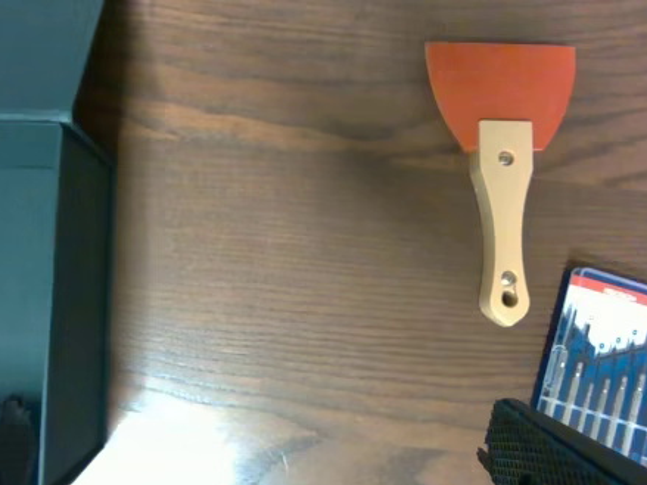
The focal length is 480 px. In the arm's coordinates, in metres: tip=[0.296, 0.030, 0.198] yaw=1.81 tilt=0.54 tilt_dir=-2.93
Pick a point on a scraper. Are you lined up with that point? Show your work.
Scraper: at (503, 83)
Where the gripper would land: (250, 354)
Error right in the picture ≈ 0.158 m
Error up in the picture ≈ 0.171 m
Picture right, in the arm's axes = (cos(yaw), sin(yaw)) = (cos(1.81), sin(1.81)) = (-0.237, 0.972)
Picture up, in the arm's axes = (-sin(yaw), cos(yaw)) = (-0.972, -0.237)
Move = error right × picture right + error up × picture up = 0.158 × (-0.237, 0.972) + 0.171 × (-0.972, -0.237) = (-0.204, 0.113) m
Goal = tip + move = (0.296, 0.030) + (-0.204, 0.113) = (0.092, 0.143) m
Length of the move = √((-0.204)² + 0.113²) = 0.233 m
Lined up (within 0.02 m)? 0.233 ≥ 0.02, so no
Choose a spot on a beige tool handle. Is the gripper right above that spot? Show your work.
Beige tool handle: at (503, 155)
Where the gripper would land: (250, 354)
Error right in the picture ≈ 0.157 m
Error up in the picture ≈ 0.124 m
Picture right, in the arm's axes = (cos(yaw), sin(yaw)) = (cos(1.81), sin(1.81)) = (-0.237, 0.972)
Picture up, in the arm's axes = (-sin(yaw), cos(yaw)) = (-0.972, -0.237)
Move = error right × picture right + error up × picture up = 0.157 × (-0.237, 0.972) + 0.124 × (-0.972, -0.237) = (-0.158, 0.123) m
Goal = tip + move = (0.296, 0.030) + (-0.158, 0.123) = (0.138, 0.153) m
Length of the move = √((-0.158)² + 0.123²) = 0.200 m
Lined up (within 0.02 m)? 0.200 ≥ 0.02, so no
